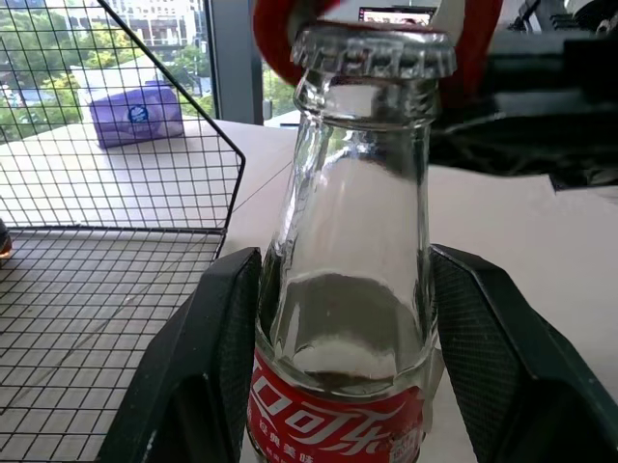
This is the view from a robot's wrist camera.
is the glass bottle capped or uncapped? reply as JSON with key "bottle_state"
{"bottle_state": "capped"}

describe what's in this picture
A clear glass bottle with a red label sits between two black gripper fingers, with a black wire mesh rack and a purple pack on a white table by a window behind it.

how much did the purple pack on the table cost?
Can't tell from the photo.

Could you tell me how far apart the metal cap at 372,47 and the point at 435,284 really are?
about 5.6 cm

